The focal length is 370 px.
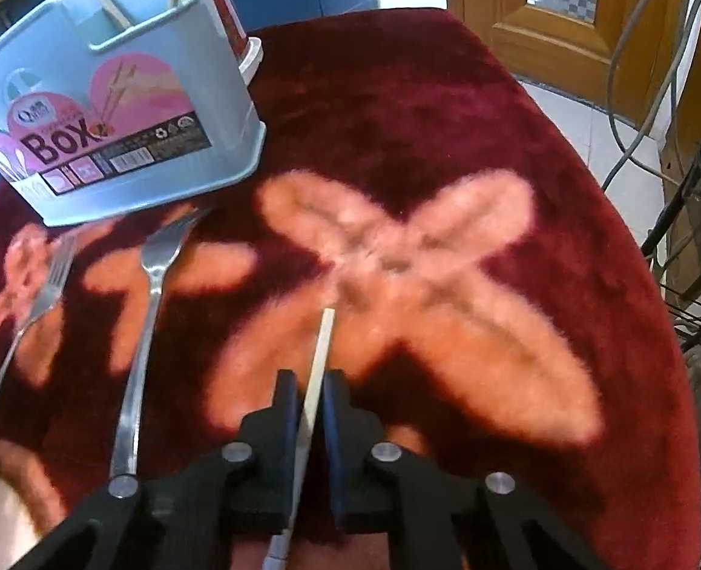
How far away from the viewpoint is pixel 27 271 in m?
0.19

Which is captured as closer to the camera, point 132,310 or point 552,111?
point 132,310

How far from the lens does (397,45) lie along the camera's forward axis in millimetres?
276

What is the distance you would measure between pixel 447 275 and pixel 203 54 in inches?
5.90

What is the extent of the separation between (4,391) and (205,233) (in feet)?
0.50

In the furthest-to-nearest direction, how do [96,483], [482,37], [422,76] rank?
1. [482,37]
2. [422,76]
3. [96,483]

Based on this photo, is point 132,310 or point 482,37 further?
point 482,37

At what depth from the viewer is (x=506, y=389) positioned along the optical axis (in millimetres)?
113

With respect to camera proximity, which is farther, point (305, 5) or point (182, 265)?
point (305, 5)

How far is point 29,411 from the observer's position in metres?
0.13

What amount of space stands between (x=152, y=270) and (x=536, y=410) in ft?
0.55

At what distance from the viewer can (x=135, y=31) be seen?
0.374 ft

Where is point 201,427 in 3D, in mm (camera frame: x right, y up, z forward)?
(-52, -51, 119)

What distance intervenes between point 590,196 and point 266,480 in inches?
7.74

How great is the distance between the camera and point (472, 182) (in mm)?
178

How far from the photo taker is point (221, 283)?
15.6 cm

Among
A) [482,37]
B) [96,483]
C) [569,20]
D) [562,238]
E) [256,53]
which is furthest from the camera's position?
[482,37]

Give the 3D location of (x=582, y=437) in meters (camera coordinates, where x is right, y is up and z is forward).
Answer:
(0.080, -0.050, 0.100)

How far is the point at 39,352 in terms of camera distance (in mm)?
144

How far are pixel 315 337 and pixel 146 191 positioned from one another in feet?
0.48

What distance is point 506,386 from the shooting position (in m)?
0.11

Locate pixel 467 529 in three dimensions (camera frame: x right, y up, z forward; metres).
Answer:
(0.027, -0.052, 0.065)

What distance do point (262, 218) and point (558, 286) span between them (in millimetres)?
141
